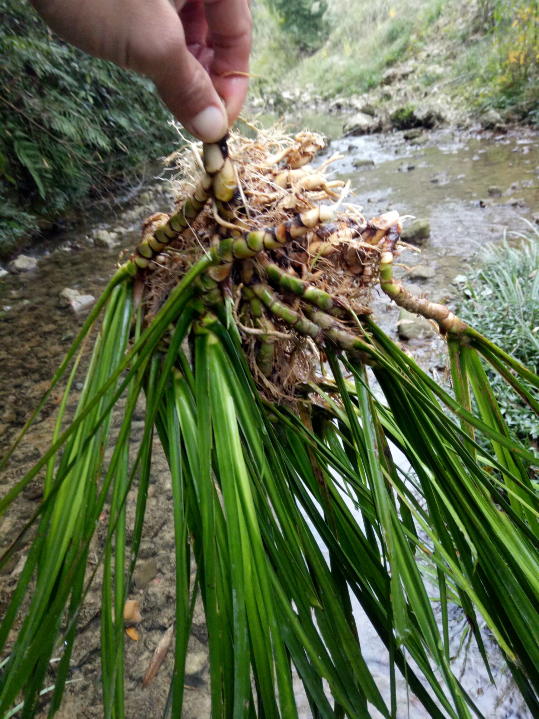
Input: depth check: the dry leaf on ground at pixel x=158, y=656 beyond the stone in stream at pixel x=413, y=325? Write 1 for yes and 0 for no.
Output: 0
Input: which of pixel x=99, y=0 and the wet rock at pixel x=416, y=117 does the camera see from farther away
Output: the wet rock at pixel x=416, y=117
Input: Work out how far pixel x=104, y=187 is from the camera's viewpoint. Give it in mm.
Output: 2529 mm
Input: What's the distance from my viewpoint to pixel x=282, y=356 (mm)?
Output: 548 mm
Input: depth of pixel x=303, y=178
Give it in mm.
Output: 521 mm
